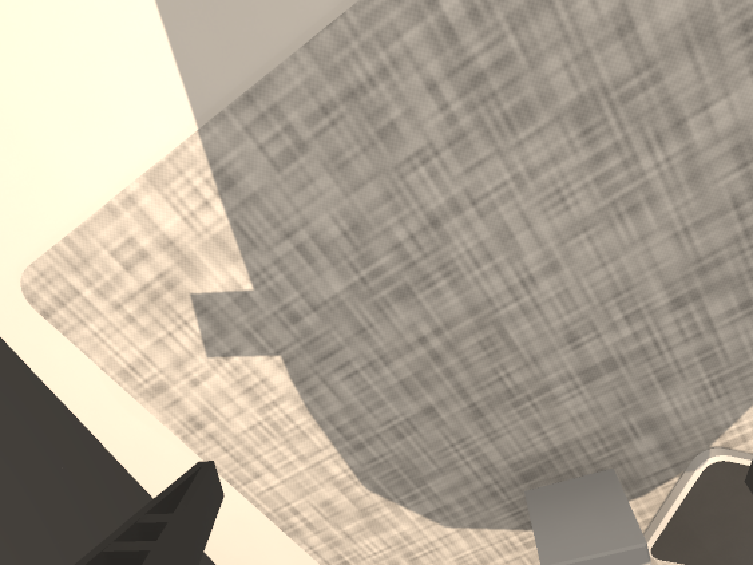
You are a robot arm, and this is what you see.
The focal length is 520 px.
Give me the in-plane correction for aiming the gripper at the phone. right: 14 cm / down: 13 cm
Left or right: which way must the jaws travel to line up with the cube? right
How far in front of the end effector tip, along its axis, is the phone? 10 cm
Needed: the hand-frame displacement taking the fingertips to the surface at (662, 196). right: 8 cm / up: 3 cm / forward: 11 cm
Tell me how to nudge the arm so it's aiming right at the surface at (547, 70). right: 3 cm / up: 7 cm
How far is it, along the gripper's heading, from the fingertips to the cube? 7 cm
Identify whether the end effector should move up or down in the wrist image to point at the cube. down
